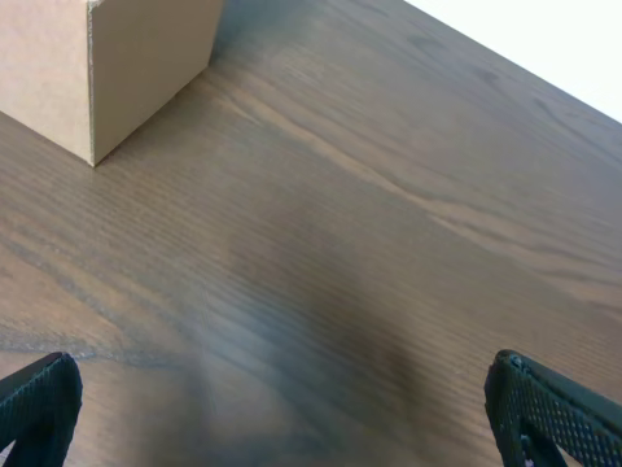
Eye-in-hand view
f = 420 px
(1) Need depth of the point at 307,384 from the camera. Report lengths in millimetres.
Solution: 215 mm.
(2) What's nearer the camera in this picture, the point at 101,273 or the point at 376,247?
Solution: The point at 101,273.
(3) Depth-wise, the point at 215,304 or the point at 139,127: which comes first?
Solution: The point at 215,304.
